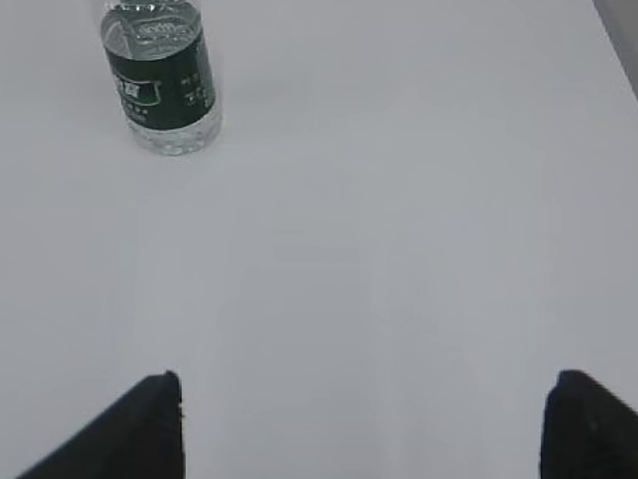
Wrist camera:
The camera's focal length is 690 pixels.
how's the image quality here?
a bit soft and low-res

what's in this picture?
a clear plastic bottle with a green label stands on a plain, pale surface, with two dark gripper fingers poking in at the bottom.

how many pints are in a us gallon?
there are 8 pints in a us gallon.

Camera-to-bottle at (161, 64) range?
37.0 centimetres.

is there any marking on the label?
yeah, there's some small pale writing on it, though it's too blurry to read clearly.

